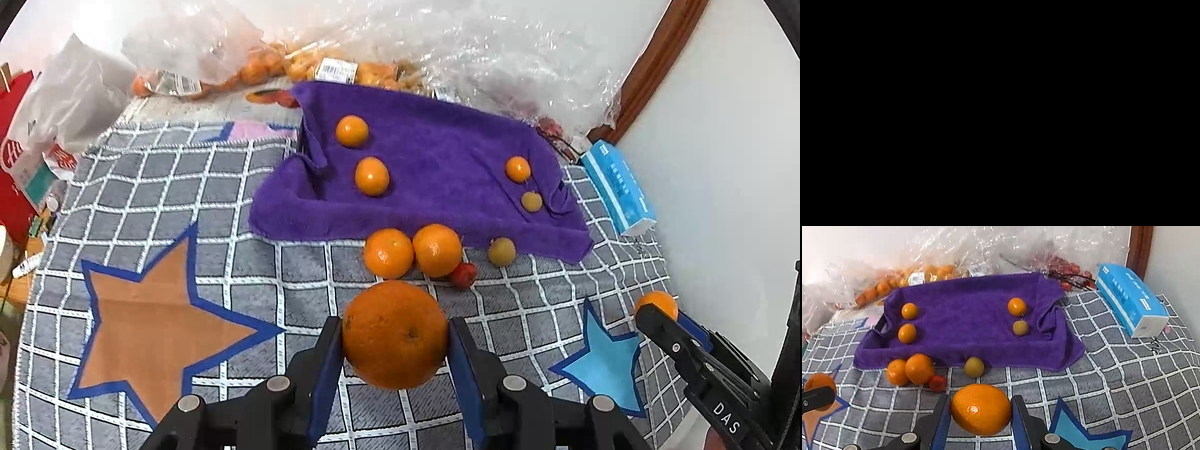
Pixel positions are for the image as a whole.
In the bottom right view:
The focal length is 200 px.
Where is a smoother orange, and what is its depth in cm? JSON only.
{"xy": [982, 411], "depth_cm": 10.3}
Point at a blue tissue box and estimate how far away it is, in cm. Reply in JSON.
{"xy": [1132, 300], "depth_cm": 25.2}
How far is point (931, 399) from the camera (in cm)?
26.3
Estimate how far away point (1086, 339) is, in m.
0.293
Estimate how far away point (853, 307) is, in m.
0.499
